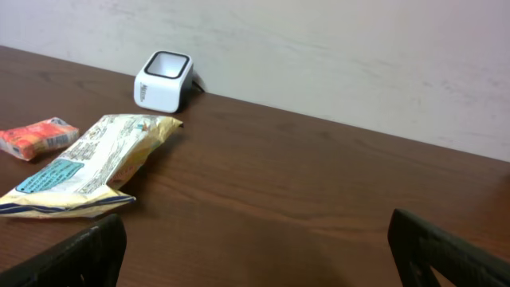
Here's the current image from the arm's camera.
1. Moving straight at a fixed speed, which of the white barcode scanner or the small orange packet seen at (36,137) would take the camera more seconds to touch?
the white barcode scanner
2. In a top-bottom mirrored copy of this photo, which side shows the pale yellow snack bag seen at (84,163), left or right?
left
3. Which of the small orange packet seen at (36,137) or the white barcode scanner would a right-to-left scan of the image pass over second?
the small orange packet
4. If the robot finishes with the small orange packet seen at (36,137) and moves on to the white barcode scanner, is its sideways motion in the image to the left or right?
right
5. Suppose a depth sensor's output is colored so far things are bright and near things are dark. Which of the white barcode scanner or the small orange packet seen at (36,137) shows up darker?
the small orange packet
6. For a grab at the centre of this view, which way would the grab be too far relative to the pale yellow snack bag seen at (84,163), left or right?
right
